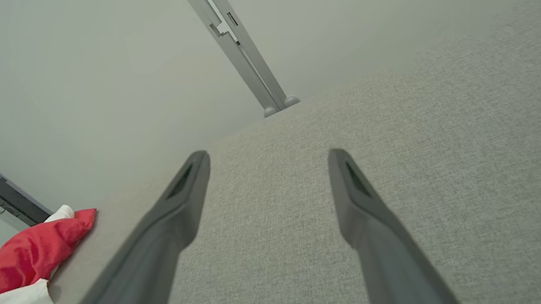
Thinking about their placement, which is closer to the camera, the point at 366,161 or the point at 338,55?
the point at 366,161

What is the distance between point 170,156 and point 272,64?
0.448 m

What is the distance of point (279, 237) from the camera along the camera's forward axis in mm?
266

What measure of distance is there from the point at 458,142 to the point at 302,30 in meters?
0.535

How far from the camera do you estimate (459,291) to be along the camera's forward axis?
17.2 cm

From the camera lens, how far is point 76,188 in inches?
41.59

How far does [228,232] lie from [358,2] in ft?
1.920

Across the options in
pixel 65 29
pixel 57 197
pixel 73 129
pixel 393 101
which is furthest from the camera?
pixel 57 197

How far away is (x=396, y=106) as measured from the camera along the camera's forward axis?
0.314 m

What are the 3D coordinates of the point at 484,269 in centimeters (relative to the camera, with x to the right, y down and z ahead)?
(12.0, 6.7, 17.2)

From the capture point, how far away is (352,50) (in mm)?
713

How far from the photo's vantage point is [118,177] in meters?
1.013

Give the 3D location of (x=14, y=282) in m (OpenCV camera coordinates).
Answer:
(-0.377, 0.193, 0.420)

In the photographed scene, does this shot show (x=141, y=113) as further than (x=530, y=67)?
Yes

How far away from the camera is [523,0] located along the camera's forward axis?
0.352 m

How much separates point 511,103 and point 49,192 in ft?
4.375

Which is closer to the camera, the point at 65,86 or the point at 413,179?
the point at 413,179

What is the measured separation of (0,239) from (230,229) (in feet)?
3.028

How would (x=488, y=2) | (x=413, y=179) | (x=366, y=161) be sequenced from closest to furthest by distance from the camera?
(x=413, y=179) < (x=366, y=161) < (x=488, y=2)

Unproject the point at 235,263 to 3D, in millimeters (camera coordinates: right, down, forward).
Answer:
(-31, 100, 271)

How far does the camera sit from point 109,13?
68.5cm

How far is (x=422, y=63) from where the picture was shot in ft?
1.165

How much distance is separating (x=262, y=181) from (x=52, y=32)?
2.483 ft
